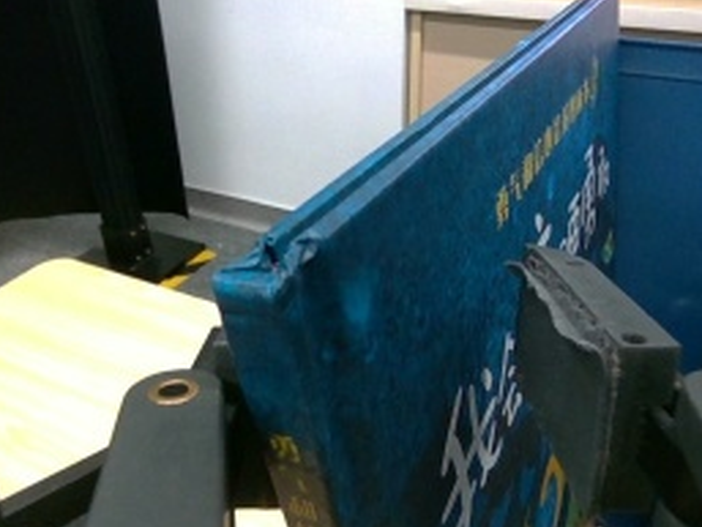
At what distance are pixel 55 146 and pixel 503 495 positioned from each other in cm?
172.4

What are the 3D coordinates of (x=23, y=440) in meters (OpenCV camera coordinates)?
(-0.227, 0.123, 0.415)

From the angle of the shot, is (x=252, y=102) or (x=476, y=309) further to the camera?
(x=252, y=102)

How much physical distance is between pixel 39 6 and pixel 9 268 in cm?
72.7

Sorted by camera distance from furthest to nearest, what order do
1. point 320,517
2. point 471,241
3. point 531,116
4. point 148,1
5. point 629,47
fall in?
1. point 148,1
2. point 629,47
3. point 531,116
4. point 471,241
5. point 320,517

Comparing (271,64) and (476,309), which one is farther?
(271,64)

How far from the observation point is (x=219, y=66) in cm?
163.4

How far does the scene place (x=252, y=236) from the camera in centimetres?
182.8

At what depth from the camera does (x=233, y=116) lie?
5.595 feet

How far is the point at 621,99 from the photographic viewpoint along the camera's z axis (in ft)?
0.761

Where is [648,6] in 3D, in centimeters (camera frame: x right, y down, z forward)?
(58.1, -50.1, 112.8)

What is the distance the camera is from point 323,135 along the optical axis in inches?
63.44

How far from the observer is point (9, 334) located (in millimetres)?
513

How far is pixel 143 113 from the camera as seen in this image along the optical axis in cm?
148.3

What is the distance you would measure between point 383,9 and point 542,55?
1.354 m

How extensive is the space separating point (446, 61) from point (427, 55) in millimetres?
48

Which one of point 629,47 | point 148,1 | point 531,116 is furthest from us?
point 148,1

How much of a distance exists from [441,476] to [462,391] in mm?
21

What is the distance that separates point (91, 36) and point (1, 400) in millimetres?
1166

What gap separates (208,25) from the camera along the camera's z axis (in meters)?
1.578

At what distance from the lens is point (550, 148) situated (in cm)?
14.3

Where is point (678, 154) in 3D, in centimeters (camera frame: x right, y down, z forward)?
(13.1, -4.4, 23.2)

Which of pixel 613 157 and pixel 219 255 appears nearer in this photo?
pixel 613 157
